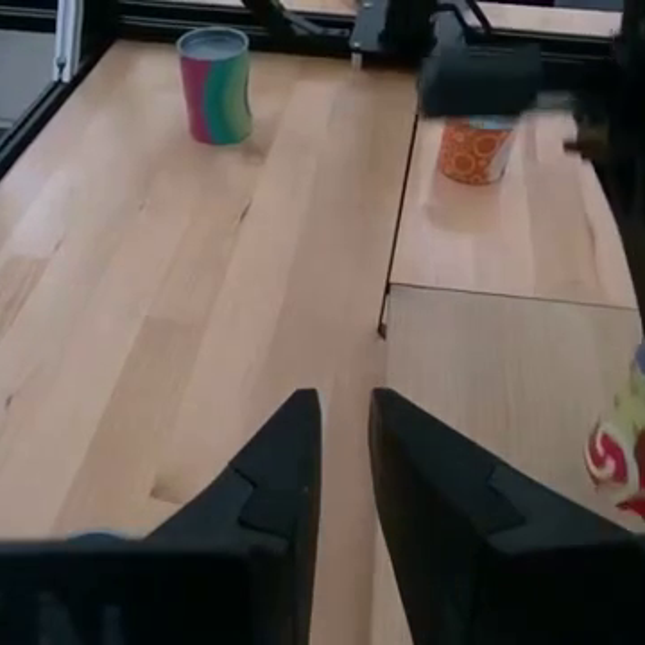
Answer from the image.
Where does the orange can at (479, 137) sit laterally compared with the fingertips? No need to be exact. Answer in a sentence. The arm's lateral step to align the jaws with the orange can at (479, 137) is 142 mm to the right.
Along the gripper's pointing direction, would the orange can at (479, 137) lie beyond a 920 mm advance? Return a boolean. false
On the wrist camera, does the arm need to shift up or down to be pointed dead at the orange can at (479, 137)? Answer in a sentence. To point right at the orange can at (479, 137), the image-frame shift for the gripper is up.
